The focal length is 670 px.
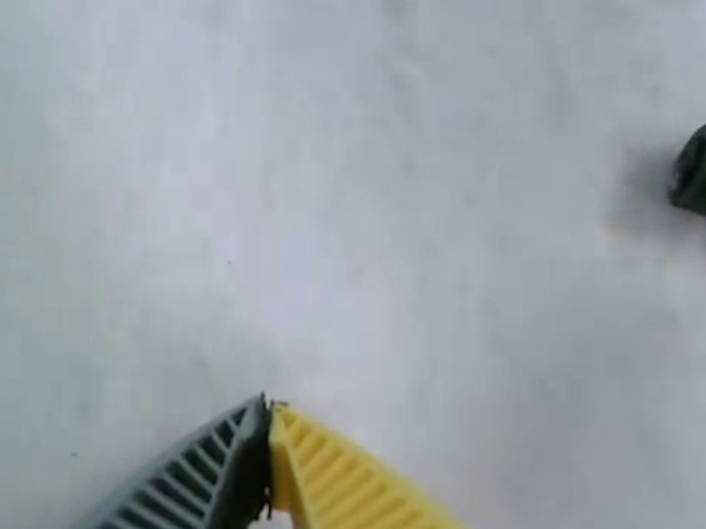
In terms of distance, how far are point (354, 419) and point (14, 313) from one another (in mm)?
79

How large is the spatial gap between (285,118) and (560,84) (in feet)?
0.21

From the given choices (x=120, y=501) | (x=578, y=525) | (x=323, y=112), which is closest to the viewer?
(x=120, y=501)

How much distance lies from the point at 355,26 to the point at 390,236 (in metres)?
0.05

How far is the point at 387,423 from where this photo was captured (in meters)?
0.14

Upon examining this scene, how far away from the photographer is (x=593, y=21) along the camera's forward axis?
0.16 meters

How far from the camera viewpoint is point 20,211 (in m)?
0.15

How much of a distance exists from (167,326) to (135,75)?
0.06 meters

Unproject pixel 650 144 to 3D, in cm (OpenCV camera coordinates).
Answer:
(6.5, -2.6, 15.5)

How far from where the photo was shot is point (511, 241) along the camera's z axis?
150 mm

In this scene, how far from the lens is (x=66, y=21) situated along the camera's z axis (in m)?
0.16

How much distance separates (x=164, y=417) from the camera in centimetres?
14.1

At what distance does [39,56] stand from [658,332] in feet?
0.51

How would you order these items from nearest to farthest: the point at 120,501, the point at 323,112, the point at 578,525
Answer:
the point at 120,501 → the point at 578,525 → the point at 323,112

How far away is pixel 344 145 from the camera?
0.15 metres

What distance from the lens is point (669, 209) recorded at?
15.2 centimetres

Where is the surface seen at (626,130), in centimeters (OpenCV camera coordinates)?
(6.1, -3.0, 15.6)

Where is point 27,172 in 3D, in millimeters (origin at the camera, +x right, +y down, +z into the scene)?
(-76, -21, 153)

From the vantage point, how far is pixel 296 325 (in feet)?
0.48

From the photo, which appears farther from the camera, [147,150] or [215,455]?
[147,150]

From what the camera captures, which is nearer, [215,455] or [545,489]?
[215,455]

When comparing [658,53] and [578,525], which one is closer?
[578,525]

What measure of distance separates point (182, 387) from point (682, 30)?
139mm
